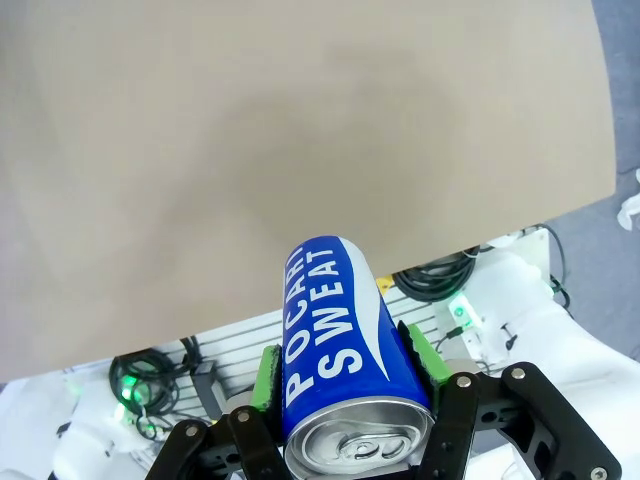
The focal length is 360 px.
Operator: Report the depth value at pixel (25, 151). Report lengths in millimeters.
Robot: Approx. 340 mm.
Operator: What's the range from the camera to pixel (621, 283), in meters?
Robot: Approx. 1.508 m.
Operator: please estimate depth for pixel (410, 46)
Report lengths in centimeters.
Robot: Approx. 32.8 cm.
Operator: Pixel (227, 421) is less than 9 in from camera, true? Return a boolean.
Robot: True
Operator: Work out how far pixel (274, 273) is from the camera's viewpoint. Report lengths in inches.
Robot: Approx. 16.9 in.
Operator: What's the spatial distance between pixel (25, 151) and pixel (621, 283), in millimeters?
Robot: Approx. 2369 mm.
